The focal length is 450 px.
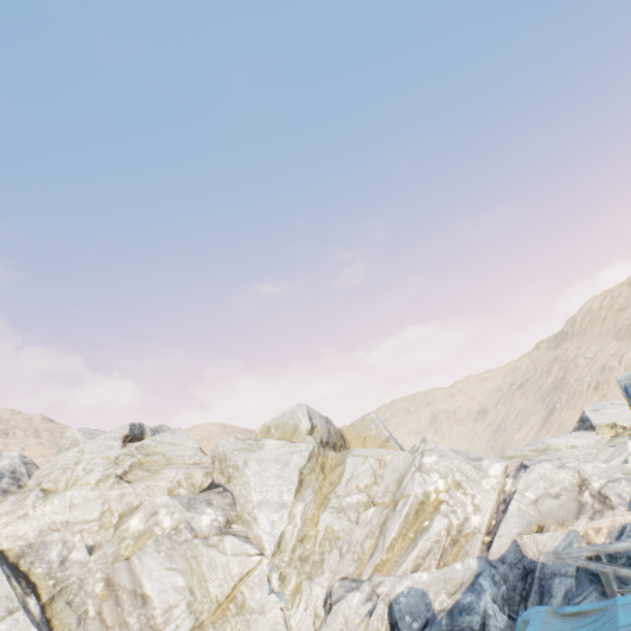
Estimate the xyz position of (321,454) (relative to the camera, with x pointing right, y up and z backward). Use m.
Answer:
(0.44, -8.98, -27.33)

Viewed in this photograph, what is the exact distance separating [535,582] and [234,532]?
15093 millimetres

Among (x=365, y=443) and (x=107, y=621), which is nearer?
(x=107, y=621)

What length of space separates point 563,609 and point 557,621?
39 centimetres

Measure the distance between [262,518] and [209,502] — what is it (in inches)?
150

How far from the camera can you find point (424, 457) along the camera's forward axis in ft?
71.4

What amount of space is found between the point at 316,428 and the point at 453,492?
11895 mm

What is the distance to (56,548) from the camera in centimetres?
2460

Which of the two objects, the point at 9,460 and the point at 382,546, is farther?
the point at 9,460

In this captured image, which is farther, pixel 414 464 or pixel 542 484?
pixel 414 464

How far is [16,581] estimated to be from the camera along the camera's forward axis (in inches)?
890

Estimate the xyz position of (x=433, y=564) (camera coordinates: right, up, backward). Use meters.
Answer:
(4.95, -10.49, -17.05)

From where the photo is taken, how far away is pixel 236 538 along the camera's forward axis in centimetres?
2265

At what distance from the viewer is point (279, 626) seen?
19.3 metres

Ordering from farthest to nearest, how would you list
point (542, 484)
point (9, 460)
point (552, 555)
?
point (9, 460)
point (542, 484)
point (552, 555)

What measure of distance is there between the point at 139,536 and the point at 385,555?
14.0 metres

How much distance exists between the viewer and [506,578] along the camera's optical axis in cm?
1549

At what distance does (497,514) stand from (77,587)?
2187cm

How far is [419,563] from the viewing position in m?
17.4

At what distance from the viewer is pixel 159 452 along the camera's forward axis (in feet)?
103

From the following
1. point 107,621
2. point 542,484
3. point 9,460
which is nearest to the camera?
point 542,484

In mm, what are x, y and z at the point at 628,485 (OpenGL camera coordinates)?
(12893, -7041, -16336)

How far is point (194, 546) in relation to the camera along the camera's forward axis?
22.8 meters
